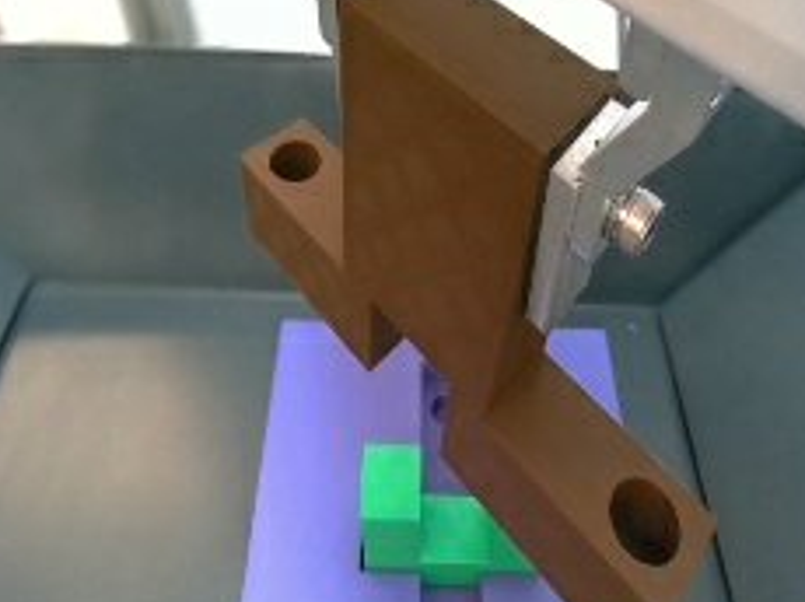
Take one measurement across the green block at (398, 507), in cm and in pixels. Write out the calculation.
Real span ≈ 2.9 cm
Edge pixels: (362, 507), (421, 507)
Apparent span = 421 - 362 = 59 px
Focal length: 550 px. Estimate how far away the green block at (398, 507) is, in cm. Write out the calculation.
Depth = focal length * real span / apparent span = 550 * 2.9 / 59 = 27.0 cm
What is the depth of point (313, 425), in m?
0.35
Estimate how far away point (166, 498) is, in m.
0.37
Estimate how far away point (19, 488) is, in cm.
37.1
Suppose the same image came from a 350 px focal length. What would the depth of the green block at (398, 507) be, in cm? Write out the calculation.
Depth = focal length * real span / apparent span = 350 * 2.9 / 59 = 17.2 cm
